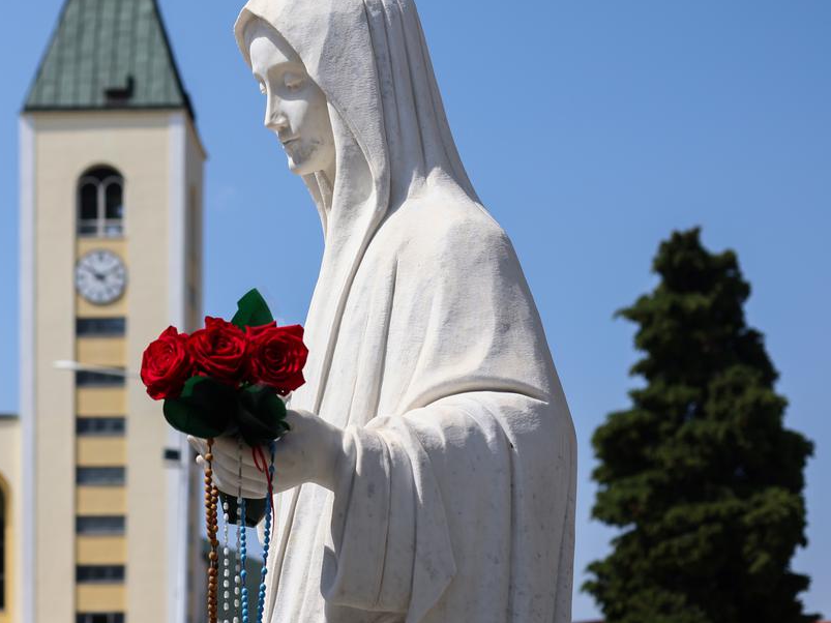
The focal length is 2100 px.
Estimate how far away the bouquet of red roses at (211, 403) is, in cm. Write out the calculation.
Edge pixels: (148, 345), (260, 522)
Physical span ≈ 34.8 cm
Span in the image = sqrt((260 - 148)^2 + (522 - 345)^2) = 209 px
Distance from the camera = focal length * physical span / span in the image = 2100 * 34.8 / 209 = 349.7 cm
